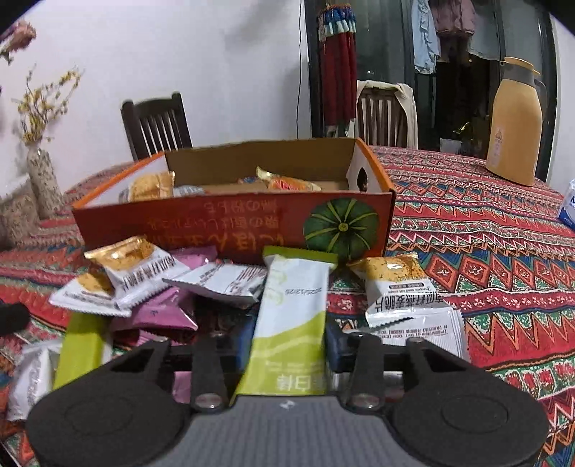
Along the camera's viewing axis, the spot at pixel (364, 190) is 11.5 inches out.
From the lens, the spot at pixel (303, 228) is about 8.0 inches away.
In camera coordinates, the spot at pixel (497, 318) has a depth of 6.1 inches.
Seen from the camera, the spot at pixel (148, 189) lies at a depth of 10.1 inches.
The real-world distance between the spot at pixel (119, 94) and the spot at pixel (148, 189) is approximately 33.0 inches.
Relative to the spot at pixel (119, 94), the spot at pixel (223, 120) is further back by 36.9 inches.
